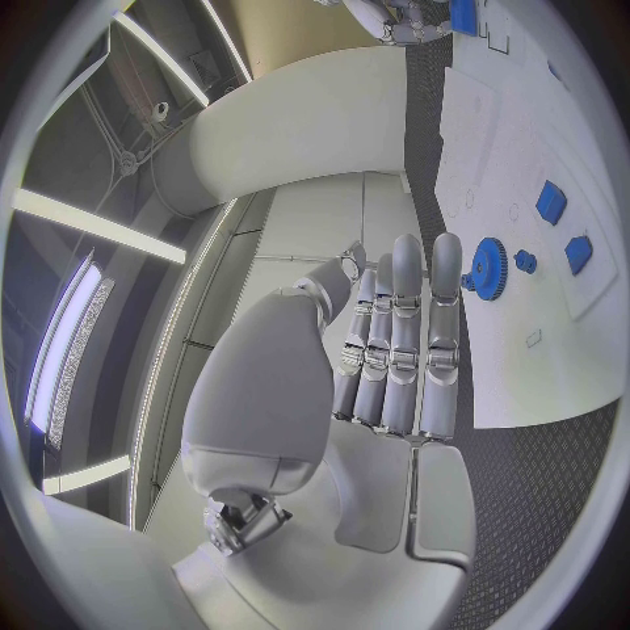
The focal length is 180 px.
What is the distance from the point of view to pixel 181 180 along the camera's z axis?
117.3 cm

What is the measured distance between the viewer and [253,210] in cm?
167.9

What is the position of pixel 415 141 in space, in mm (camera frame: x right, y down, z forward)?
(299, -437, 404)

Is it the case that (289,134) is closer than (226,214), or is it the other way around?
(289,134)

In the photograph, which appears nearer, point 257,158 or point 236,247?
point 257,158

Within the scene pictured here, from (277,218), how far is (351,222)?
579mm

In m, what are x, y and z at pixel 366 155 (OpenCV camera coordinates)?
(0.303, -0.819, 0.934)

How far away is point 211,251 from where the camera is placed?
58.27 inches

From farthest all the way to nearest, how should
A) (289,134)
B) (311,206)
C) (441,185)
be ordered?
(311,206)
(289,134)
(441,185)

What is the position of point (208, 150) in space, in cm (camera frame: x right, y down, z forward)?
(-84.6, -102.1, 98.3)

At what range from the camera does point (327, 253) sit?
1.08 m

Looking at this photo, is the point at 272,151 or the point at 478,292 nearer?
the point at 478,292

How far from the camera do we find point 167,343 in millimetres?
1151

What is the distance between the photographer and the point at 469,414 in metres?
0.20

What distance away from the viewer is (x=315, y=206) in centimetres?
124.2

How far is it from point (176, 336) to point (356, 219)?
1.63 metres

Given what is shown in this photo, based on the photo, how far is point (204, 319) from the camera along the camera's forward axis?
139.9cm

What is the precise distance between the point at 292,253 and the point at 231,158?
0.78 m

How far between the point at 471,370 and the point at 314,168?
1267 millimetres

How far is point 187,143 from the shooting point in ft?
3.03

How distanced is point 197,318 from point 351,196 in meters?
1.55

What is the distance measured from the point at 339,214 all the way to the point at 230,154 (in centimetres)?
89.7

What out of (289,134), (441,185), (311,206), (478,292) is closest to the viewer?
(478,292)
